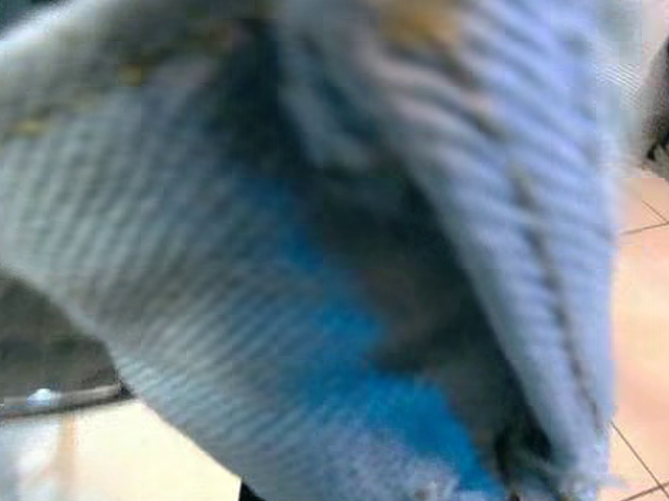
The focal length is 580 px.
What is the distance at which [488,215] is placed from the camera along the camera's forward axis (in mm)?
52

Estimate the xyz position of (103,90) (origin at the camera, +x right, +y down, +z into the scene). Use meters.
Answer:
(-0.019, -0.013, 0.046)

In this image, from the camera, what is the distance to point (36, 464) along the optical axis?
871 mm

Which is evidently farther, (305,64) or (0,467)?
(0,467)

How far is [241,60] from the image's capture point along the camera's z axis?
0.157ft

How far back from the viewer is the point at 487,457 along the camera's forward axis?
0.060 meters

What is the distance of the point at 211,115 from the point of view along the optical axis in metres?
0.048

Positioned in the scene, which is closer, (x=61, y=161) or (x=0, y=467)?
(x=61, y=161)

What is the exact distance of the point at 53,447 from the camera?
892 mm

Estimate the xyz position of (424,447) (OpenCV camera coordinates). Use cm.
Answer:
(0.9, 2.0, 5.7)

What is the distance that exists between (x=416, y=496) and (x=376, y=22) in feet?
0.146

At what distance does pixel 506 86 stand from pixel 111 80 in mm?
33

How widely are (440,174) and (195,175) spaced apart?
21mm

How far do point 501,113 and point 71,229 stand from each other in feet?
0.127

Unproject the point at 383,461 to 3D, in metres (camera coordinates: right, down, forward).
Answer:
(0.005, 0.020, 0.056)

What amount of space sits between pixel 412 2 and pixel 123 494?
947 mm

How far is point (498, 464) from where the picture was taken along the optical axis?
6.2 centimetres

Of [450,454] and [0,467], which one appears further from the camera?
[0,467]

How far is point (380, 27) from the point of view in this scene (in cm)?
4.7

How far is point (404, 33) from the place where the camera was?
47 millimetres

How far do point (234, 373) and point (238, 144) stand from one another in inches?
0.83
